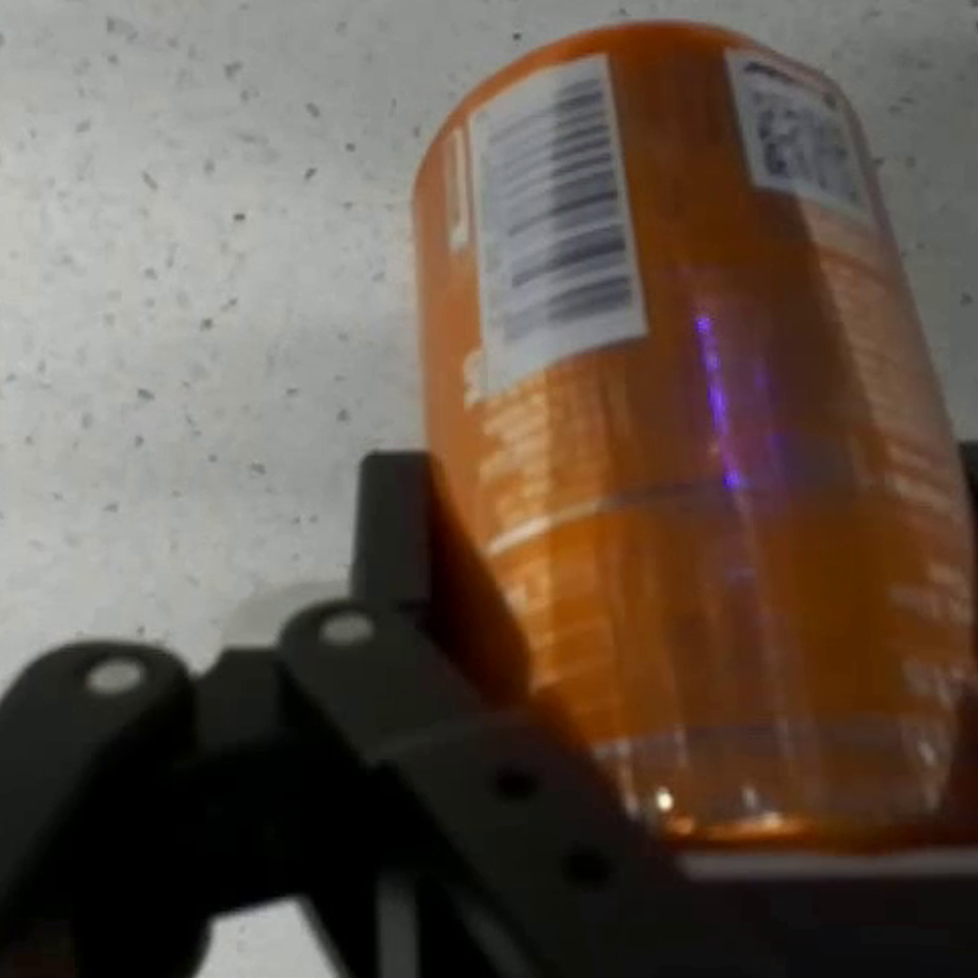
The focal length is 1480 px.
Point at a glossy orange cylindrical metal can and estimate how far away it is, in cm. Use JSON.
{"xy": [701, 426], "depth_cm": 13.4}
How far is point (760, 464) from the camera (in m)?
0.131
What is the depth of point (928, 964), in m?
0.087
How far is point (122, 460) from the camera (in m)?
0.296
